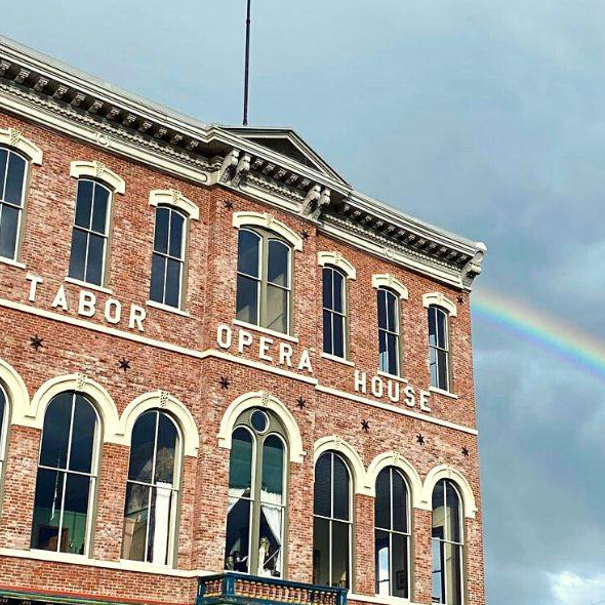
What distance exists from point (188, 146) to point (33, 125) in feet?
13.1

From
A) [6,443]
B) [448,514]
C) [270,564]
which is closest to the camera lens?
[6,443]

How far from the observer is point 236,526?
24.8 metres

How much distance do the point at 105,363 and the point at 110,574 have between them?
428 cm

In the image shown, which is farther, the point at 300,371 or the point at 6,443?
the point at 300,371

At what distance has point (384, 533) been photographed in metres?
28.6

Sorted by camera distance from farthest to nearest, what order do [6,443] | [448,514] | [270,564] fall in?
[448,514] > [270,564] > [6,443]

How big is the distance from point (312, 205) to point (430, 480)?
26.2 feet

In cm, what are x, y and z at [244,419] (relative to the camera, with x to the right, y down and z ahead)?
(-132, 268, 2541)

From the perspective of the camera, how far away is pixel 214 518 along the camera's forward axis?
2392cm

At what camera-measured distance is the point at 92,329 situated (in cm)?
2322

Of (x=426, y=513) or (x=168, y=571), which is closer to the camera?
(x=168, y=571)

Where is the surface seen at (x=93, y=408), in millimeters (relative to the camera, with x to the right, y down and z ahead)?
(-4317, 2195, 22953)

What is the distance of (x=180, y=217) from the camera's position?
2606cm

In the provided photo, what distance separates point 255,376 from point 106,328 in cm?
407

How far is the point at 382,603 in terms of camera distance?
2749 centimetres

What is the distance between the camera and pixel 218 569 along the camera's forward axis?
2367 cm

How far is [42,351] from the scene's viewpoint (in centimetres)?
2230

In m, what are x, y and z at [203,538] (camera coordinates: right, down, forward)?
(-2.10, 5.00, 23.64)

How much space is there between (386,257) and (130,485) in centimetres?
1112

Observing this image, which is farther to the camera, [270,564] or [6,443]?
[270,564]

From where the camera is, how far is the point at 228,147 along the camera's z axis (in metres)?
26.4

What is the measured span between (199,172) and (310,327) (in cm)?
478
